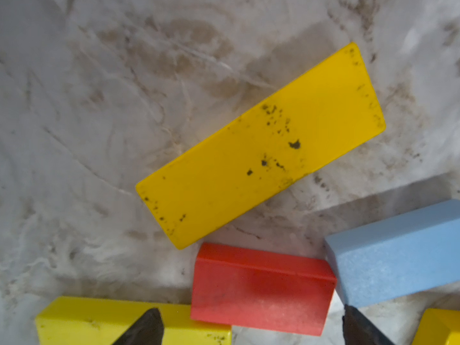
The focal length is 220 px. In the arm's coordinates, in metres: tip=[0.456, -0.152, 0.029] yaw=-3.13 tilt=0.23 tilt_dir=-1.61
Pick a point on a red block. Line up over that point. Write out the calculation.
Red block: pixel (261, 289)
Spot straight below the gripper: (251, 313)
Gap right in the image ≈ 0.004 m
Gap up in the image ≈ 0.012 m
Image right, in the arm's axes = (cos(yaw), sin(yaw)) = (cos(-3.13), sin(-3.13)) = (-1.000, -0.012)
Image up, in the arm's axes = (-sin(yaw), cos(yaw)) = (0.012, -1.000)
Move = gap right × image right + gap up × image up = 0.004 × (-1.000, -0.012) + 0.012 × (0.012, -1.000) = (-0.004, -0.012) m
Goal = tip + move = (0.456, -0.152) + (-0.004, -0.012) = (0.452, -0.164) m
Length of the move = √((-0.004)² + (-0.012)²) = 0.013 m
Lined up to begin with (within 0.02 m)? 0.013 < 0.02, so yes
